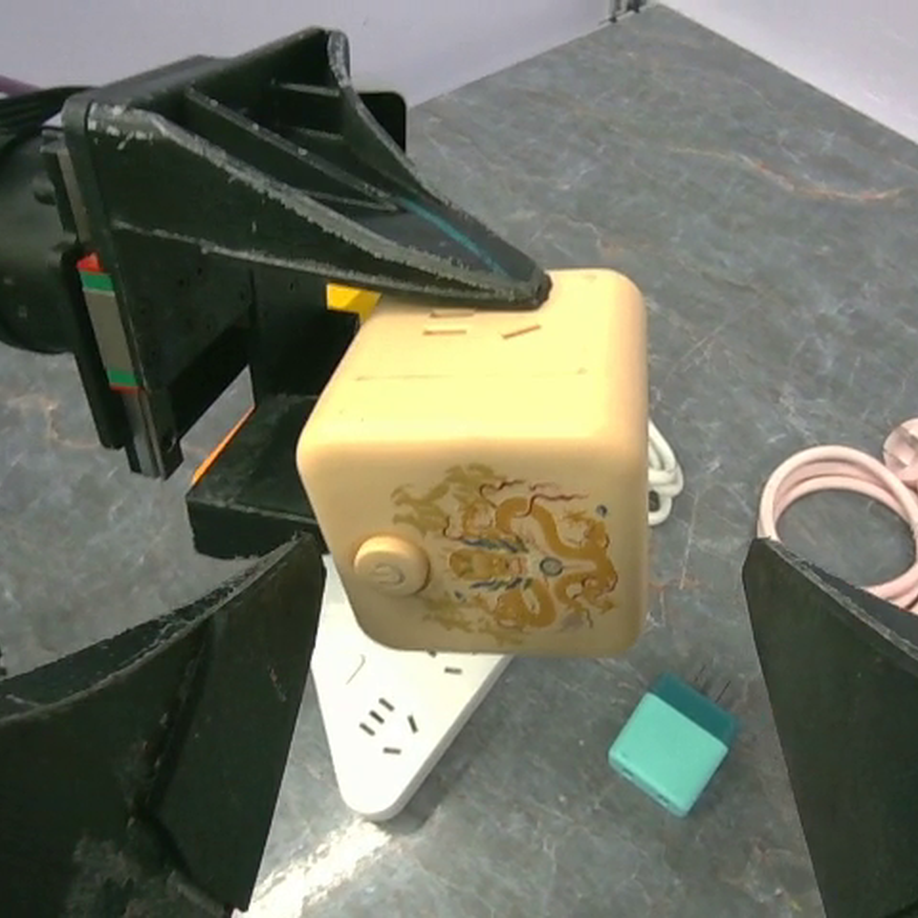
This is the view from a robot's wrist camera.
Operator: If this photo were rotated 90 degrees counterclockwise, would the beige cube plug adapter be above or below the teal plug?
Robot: below
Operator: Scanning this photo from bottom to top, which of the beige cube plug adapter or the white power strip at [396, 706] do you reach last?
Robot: the beige cube plug adapter
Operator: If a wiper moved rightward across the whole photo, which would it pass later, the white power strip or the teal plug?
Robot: the teal plug
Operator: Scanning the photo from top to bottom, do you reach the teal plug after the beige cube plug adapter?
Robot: yes
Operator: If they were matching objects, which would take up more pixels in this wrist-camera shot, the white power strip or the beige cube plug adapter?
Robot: the beige cube plug adapter
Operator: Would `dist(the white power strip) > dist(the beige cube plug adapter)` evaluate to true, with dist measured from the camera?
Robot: yes
